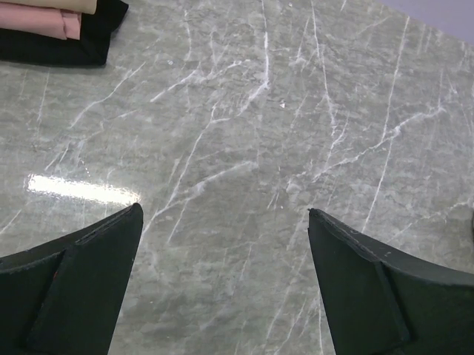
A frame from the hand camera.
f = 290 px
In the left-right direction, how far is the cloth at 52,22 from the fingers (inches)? The arm's lateral step to align the jaws with the cloth at 52,22 is 7.6 inches left.
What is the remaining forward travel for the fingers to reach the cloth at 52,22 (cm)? The fingertips would draw level with the cloth at 52,22 after a forward move of 23.9 centimeters.
